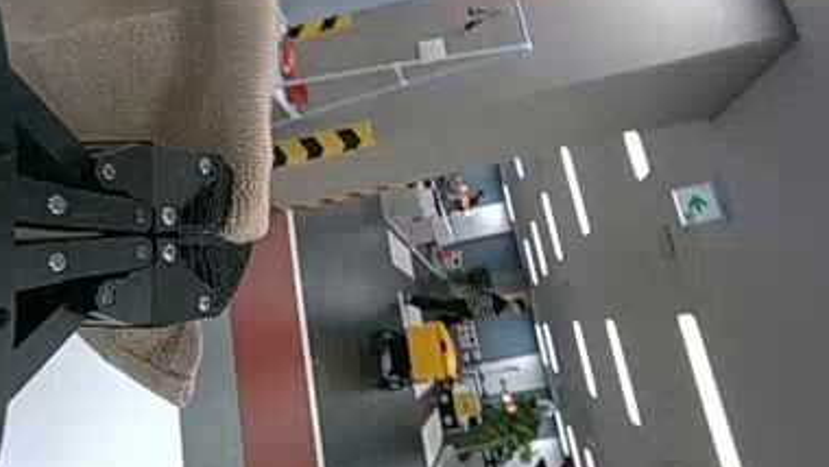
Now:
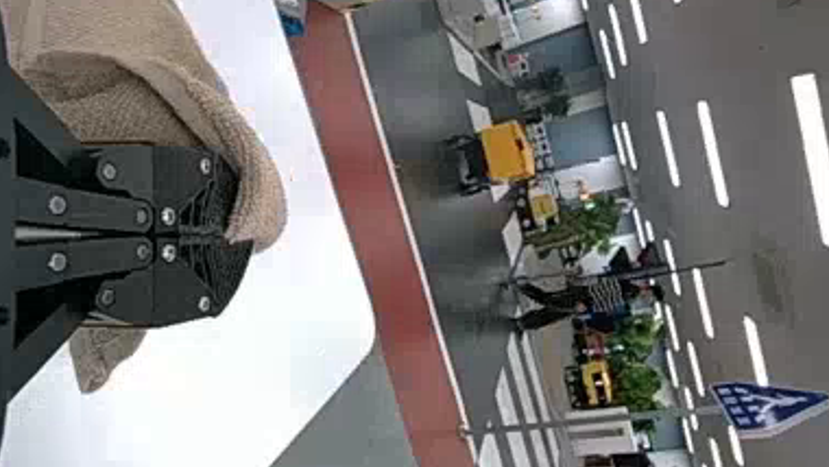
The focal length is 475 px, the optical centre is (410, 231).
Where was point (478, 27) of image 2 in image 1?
[416, 226]
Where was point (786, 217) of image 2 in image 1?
[691, 445]
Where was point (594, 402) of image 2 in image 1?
out of view
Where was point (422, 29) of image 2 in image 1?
[362, 225]
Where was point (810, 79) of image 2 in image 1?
[692, 319]
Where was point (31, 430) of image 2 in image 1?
out of view
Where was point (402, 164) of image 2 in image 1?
[321, 359]
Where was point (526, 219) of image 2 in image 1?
[449, 416]
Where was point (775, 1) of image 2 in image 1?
[658, 250]
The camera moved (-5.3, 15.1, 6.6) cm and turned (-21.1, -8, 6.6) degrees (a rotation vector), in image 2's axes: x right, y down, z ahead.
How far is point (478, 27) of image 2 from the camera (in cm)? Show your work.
Match in image 1: (416, 226)
Lens distortion: small
Corrected for the turn = (416, 226) rotated by (21.1, 8, -6.6) degrees = (475, 36)
Disparity in y = 36 - 27 = 9 px, too small to triangulate
Depth by eye: about 796.7 cm
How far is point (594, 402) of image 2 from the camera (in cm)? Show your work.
Match in image 1: out of view, so can't triangulate
Depth by eye: about 820.0 cm
